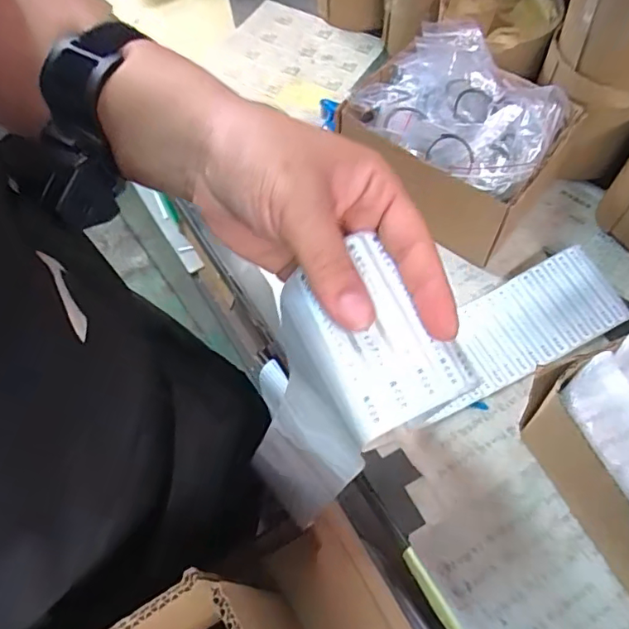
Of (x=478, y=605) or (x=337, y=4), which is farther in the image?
(x=337, y=4)

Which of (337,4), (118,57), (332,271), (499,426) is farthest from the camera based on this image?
(337,4)

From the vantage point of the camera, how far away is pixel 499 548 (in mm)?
395

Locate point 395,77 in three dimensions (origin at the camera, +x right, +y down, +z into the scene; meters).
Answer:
(0.077, -0.226, 0.516)

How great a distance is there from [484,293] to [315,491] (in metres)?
0.239

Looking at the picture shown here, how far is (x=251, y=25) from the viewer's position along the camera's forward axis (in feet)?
2.409

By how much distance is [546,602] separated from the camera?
375 millimetres

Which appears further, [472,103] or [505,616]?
[472,103]

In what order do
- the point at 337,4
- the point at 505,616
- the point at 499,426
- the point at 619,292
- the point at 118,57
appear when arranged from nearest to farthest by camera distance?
the point at 118,57 < the point at 505,616 < the point at 499,426 < the point at 619,292 < the point at 337,4

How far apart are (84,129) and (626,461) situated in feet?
1.230

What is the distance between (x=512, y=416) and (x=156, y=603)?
30.8cm

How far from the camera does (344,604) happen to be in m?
0.531

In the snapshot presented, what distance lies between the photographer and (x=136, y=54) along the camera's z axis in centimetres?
26.3

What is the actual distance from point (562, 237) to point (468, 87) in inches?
6.93

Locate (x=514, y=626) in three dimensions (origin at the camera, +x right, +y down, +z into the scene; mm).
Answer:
(141, 221, 368)

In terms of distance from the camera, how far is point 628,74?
0.455m

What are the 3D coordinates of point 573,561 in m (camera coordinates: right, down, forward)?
(0.191, 0.183, 0.386)

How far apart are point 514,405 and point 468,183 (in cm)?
19.4

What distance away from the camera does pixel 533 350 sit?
468 mm

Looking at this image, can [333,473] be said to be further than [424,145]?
No

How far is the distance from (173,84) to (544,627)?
415 millimetres

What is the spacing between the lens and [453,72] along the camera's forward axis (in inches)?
19.13

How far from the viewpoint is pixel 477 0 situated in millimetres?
559
